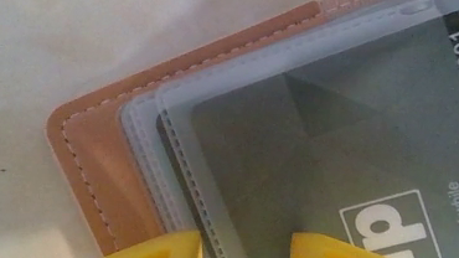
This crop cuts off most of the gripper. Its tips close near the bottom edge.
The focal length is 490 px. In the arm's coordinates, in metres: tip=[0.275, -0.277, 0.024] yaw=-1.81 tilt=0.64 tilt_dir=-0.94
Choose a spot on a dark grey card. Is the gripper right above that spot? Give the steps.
Dark grey card: at (351, 137)
Going straight down, the gripper lands at: (246, 256)
Offset right in the image ≈ 0.015 m
Offset up in the image ≈ 0.024 m
Image right, in the arm's axes = (cos(yaw), sin(yaw)) = (cos(-1.81), sin(-1.81)) = (-0.237, -0.972)
Image up, in the arm's axes = (-sin(yaw), cos(yaw)) = (0.972, -0.237)
Move = offset right × image right + offset up × image up = 0.015 × (-0.237, -0.972) + 0.024 × (0.972, -0.237) = (0.020, -0.020) m
New position = tip + move = (0.275, -0.277) + (0.020, -0.020) = (0.295, -0.297) m
Length of the move = √(0.020² + (-0.020)²) = 0.028 m
Lined up (within 0.02 m)? 0.028 ≥ 0.02, so no
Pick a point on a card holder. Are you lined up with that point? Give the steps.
Card holder: at (84, 149)
Going straight down, the gripper lands at: (246, 256)
Offset right in the image ≈ -0.029 m
Offset up in the image ≈ 0.021 m
Image right, in the arm's axes = (cos(yaw), sin(yaw)) = (cos(-1.81), sin(-1.81)) = (-0.237, -0.972)
Image up, in the arm's axes = (-sin(yaw), cos(yaw)) = (0.972, -0.237)
Move = offset right × image right + offset up × image up = -0.029 × (-0.237, -0.972) + 0.021 × (0.972, -0.237) = (0.027, 0.023) m
New position = tip + move = (0.275, -0.277) + (0.027, 0.023) = (0.302, -0.254) m
Length of the move = √(0.027² + 0.023²) = 0.035 m
Lined up (within 0.02 m)? 0.035 ≥ 0.02, so no
